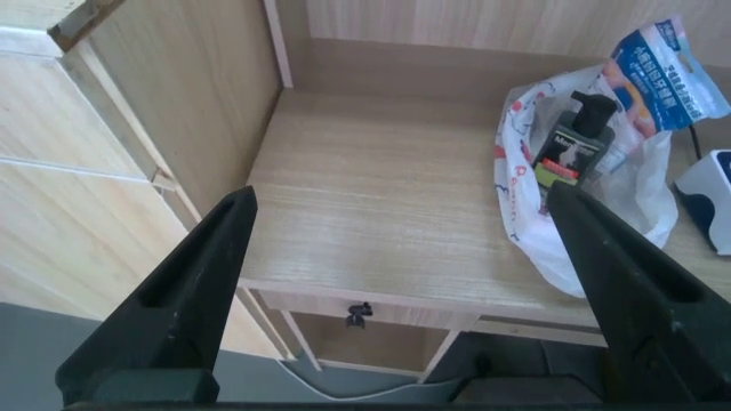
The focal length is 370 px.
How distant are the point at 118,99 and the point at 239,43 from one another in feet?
0.672

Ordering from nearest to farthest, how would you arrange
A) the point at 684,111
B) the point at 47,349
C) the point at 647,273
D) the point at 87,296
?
the point at 647,273, the point at 684,111, the point at 87,296, the point at 47,349

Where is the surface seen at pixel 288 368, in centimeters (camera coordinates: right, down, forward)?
(-21.1, 43.0, 102.7)

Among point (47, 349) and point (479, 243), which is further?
point (47, 349)

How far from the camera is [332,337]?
94.5cm

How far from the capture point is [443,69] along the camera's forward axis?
2.053 feet

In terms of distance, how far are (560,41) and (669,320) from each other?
68.6cm

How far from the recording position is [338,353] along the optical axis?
92.9 centimetres

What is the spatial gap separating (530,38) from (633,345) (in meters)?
0.665

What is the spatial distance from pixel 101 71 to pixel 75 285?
1.988ft

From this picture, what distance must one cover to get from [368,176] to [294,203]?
103 millimetres

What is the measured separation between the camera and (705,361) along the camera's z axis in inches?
2.68

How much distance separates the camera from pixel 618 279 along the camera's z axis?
93 millimetres

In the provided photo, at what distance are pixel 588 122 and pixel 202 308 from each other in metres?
0.430

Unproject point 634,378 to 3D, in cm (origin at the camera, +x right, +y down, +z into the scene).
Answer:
(6.3, 3.9, 8.7)

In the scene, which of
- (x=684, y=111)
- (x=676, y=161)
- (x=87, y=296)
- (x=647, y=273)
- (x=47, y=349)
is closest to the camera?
(x=647, y=273)

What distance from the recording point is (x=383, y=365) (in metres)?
0.920

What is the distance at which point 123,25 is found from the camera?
28.0 centimetres

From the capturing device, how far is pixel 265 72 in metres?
0.534

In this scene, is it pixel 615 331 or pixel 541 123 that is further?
pixel 541 123

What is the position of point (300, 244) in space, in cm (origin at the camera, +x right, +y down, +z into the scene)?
(-7.4, 3.8, 43.4)

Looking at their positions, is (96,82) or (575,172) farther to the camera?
(575,172)

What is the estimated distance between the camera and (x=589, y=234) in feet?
0.345
